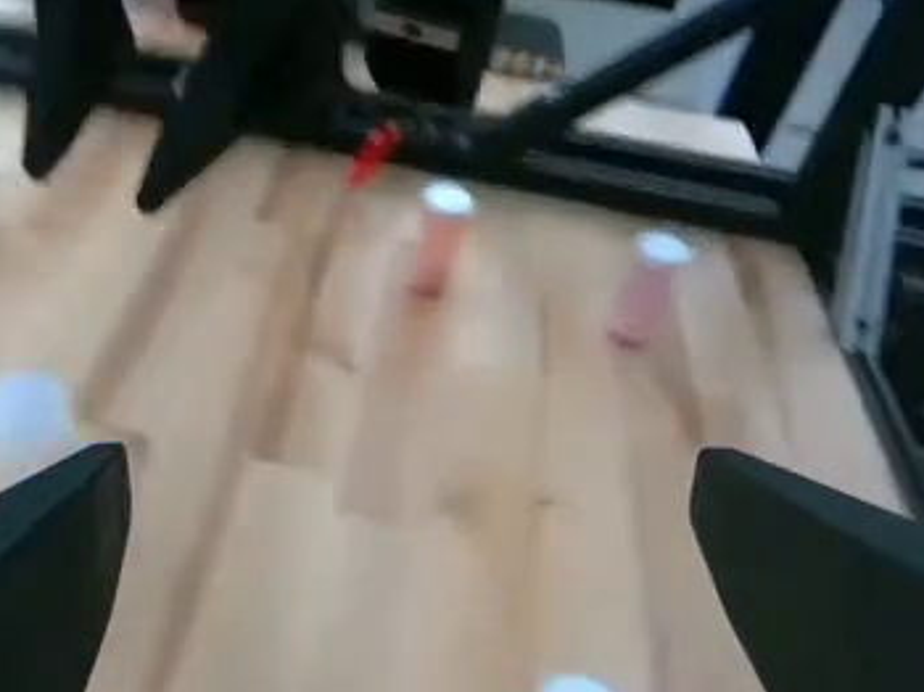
1. Camera's-eye view: which sideways move, right or left, would risk hitting the pink bottle at <663, 249>?
A. left
B. right
B.
2. Which side of the photo is the pink bottle at <663, 249> not on, right or left?
A. right
B. left
B.
